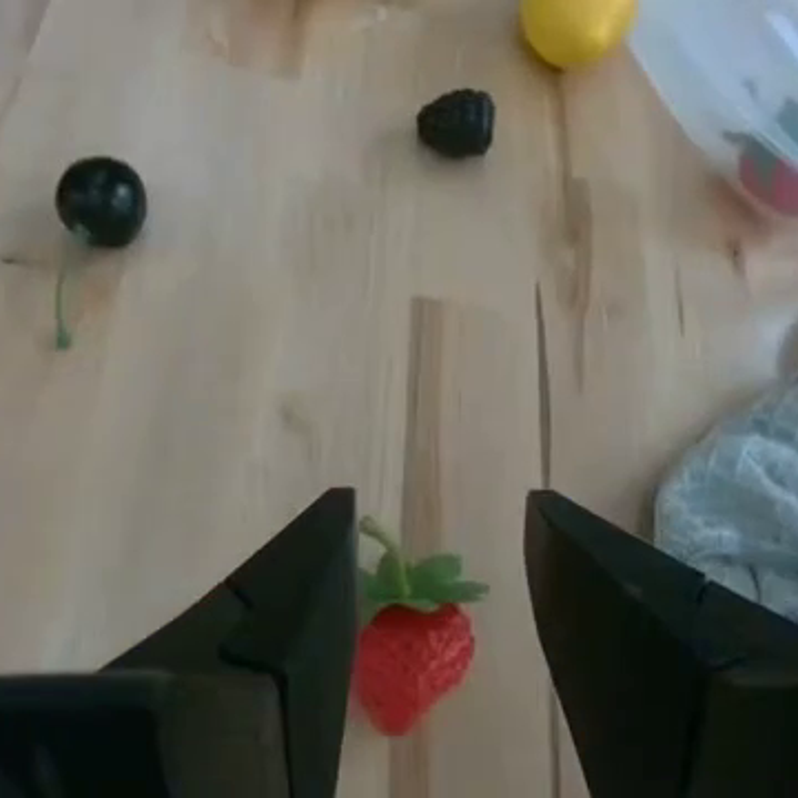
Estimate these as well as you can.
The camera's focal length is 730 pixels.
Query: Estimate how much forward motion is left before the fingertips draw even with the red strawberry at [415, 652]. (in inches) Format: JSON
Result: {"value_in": 1.4}
